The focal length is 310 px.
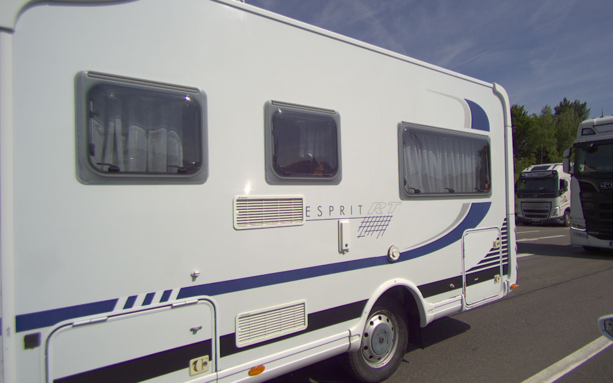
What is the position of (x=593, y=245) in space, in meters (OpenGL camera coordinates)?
(8.57, -1.50, -9.46)

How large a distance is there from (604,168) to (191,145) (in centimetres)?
1075

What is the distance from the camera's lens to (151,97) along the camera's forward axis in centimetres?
160

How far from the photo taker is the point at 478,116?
122 inches

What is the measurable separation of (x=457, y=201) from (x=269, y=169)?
195 cm

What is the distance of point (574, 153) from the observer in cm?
908

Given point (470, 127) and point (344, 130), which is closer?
point (344, 130)

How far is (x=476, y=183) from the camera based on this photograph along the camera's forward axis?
3311 millimetres

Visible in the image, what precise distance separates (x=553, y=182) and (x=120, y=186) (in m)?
25.7

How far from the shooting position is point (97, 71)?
1357 millimetres

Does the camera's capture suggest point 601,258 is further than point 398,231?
Yes

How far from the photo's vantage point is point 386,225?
2428 mm

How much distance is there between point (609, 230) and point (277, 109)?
10347mm

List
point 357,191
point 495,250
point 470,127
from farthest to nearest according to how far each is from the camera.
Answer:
1. point 495,250
2. point 470,127
3. point 357,191

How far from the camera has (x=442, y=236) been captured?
282cm

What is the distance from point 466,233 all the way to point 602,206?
8.28 metres

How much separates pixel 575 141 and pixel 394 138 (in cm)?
942

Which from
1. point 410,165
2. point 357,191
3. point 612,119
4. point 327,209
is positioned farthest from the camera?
point 612,119

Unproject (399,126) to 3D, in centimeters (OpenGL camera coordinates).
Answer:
(73, 52, -253)

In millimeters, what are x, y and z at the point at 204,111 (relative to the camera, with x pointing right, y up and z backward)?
(-575, 434, -1729)

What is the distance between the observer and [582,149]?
9.55 meters

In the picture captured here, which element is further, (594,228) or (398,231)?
(594,228)

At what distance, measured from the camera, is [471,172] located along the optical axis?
3.28 meters
